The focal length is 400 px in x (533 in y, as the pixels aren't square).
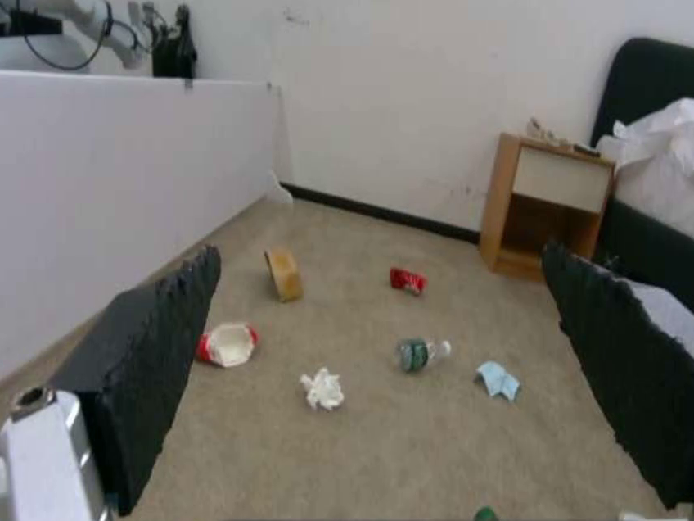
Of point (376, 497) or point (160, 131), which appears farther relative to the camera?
point (160, 131)

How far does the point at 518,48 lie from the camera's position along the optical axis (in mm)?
1784

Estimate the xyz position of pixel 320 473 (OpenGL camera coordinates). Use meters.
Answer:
(-0.046, -0.286, -0.707)

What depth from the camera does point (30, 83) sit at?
26.83 inches

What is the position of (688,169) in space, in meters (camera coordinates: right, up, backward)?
(1.077, 0.216, -1.223)

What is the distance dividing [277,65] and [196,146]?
0.83 meters

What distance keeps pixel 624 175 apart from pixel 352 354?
4.202ft

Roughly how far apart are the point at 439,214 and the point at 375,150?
1.328 ft

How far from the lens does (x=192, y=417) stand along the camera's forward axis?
76.0 centimetres

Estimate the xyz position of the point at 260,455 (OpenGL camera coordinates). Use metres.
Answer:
(-0.154, -0.264, -0.714)

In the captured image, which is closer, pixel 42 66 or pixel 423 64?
pixel 42 66

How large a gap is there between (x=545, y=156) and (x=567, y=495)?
3.700ft

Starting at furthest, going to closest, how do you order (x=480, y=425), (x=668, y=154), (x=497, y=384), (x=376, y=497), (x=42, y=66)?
(x=668, y=154)
(x=42, y=66)
(x=497, y=384)
(x=480, y=425)
(x=376, y=497)

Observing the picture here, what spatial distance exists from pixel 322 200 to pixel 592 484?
4.955 ft

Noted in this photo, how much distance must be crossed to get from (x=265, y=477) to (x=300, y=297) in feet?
1.86

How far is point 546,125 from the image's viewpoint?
1.84 m

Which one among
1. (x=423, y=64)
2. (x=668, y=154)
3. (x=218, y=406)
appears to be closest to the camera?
(x=218, y=406)

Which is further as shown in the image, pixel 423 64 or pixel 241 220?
pixel 423 64

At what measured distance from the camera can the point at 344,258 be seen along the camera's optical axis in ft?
5.04

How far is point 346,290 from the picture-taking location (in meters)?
1.31

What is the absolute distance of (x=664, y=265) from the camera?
4.219 ft

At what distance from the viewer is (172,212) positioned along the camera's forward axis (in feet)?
3.82

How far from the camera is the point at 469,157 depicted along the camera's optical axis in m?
1.92
